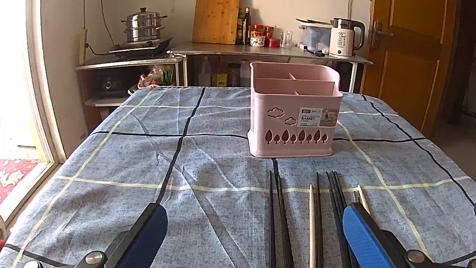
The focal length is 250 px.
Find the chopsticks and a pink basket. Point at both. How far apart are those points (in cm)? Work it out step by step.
Chopsticks: pixel (318, 250), depth ≈ 24.9 cm
Pink basket: pixel (294, 112), depth ≈ 39.0 cm
Offset in the image plane ≈ 16.3 cm
Depth offset = 39.0 - 24.9 = 14.1 cm
Distance = sqrt(offset in the image plane^2 + depth offset^2) = sqrt(16.3^2 + 14.1^2) = 21.6 cm
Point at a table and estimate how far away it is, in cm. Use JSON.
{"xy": [97, 177], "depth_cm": 32.9}
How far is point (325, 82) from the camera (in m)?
0.419
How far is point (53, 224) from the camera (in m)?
0.231
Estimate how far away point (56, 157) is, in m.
1.200
